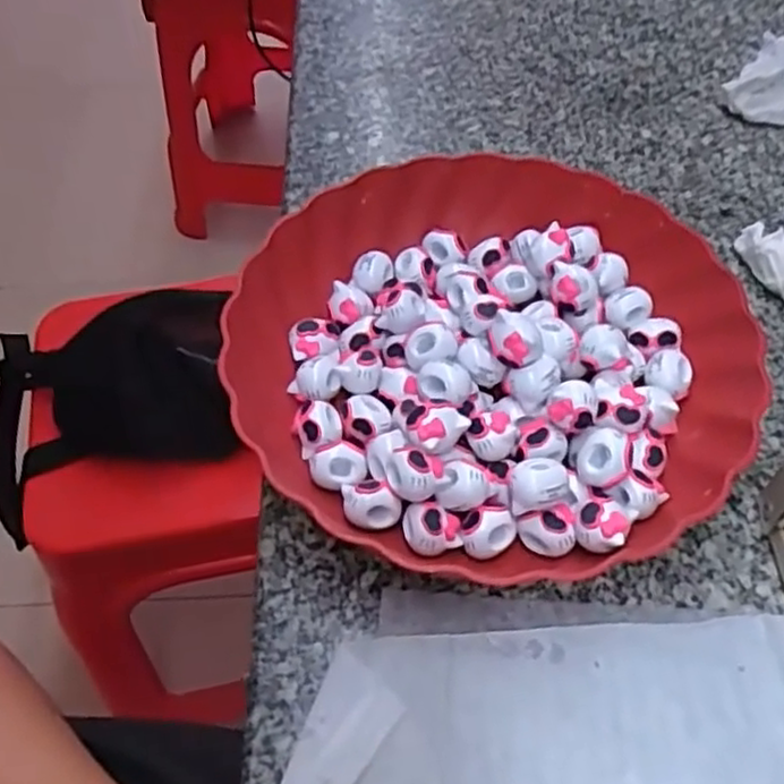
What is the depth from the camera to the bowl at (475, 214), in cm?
39.5
